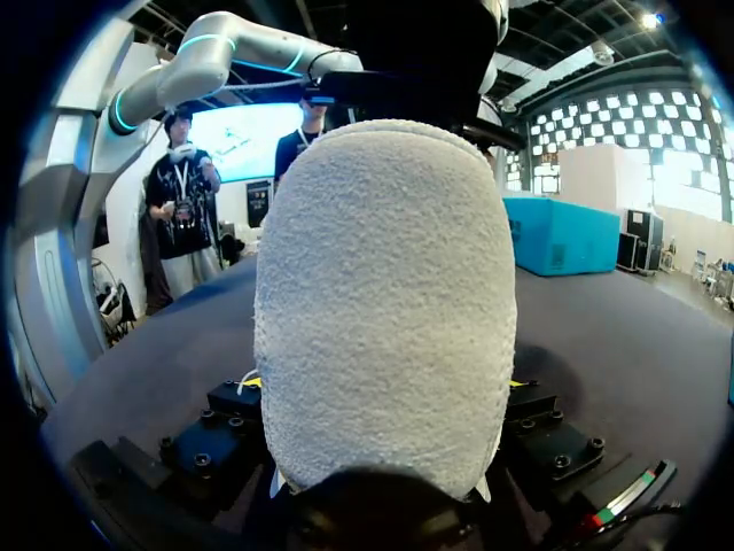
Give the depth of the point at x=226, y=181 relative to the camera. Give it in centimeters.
147.4
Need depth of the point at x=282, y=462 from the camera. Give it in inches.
1.7
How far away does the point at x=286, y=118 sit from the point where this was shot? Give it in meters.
1.474
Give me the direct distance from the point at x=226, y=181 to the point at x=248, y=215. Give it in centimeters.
307.6
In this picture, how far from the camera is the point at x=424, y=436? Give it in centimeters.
4.2
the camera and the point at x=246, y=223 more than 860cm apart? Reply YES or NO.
NO
